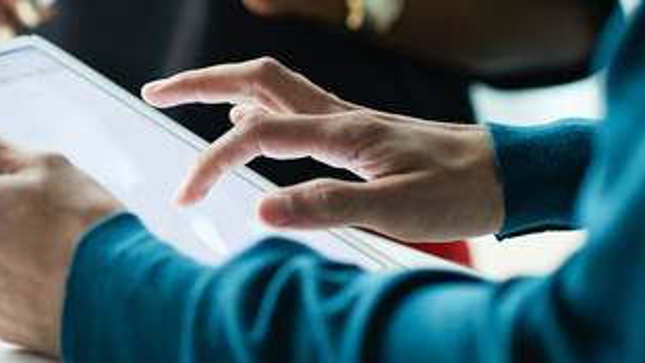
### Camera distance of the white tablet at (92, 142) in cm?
approximately 115.2 cm

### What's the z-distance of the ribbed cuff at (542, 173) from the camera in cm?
approximately 115.7 cm

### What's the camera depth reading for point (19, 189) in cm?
approximately 100.8 cm

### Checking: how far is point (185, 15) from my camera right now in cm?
approximately 154.0 cm

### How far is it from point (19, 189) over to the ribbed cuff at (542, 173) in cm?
approximately 25.3 cm

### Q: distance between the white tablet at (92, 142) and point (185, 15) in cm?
approximately 39.6 cm

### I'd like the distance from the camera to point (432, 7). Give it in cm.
approximately 144.7 cm

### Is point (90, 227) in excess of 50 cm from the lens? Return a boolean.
true

